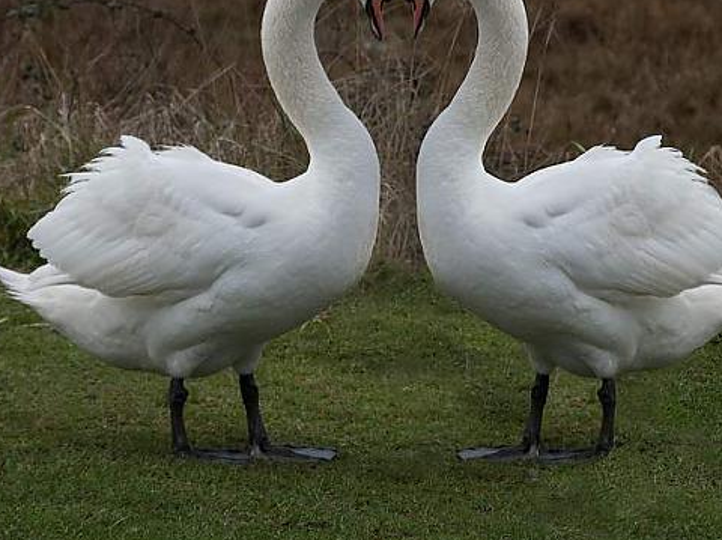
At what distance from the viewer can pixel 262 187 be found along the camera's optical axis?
6.32 meters

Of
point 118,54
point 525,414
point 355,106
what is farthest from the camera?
point 118,54

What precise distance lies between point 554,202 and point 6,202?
15.7 ft

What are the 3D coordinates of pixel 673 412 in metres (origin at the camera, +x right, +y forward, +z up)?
(1.43, 7.49, -0.65)

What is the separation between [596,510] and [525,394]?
1773 mm

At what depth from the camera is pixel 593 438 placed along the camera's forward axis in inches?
284

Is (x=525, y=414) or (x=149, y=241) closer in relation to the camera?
(x=149, y=241)

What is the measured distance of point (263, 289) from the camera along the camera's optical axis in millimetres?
6106

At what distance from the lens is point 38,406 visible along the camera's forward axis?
7390 mm

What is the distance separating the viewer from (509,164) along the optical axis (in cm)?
1077

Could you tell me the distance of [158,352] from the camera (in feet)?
21.3

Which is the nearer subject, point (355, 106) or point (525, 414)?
point (525, 414)

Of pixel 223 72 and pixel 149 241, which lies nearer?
pixel 149 241

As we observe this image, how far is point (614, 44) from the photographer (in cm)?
1971

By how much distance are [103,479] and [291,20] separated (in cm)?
197

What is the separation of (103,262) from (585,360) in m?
1.97

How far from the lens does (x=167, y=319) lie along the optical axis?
21.0ft

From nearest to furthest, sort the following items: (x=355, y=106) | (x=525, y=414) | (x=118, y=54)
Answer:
(x=525, y=414), (x=355, y=106), (x=118, y=54)

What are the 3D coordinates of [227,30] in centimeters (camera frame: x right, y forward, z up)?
(-125, 1532, 224)

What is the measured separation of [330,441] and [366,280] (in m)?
2.53

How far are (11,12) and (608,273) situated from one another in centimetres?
685

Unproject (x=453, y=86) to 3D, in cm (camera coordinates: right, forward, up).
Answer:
(63, 1113, 125)

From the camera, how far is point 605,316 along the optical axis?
21.2ft
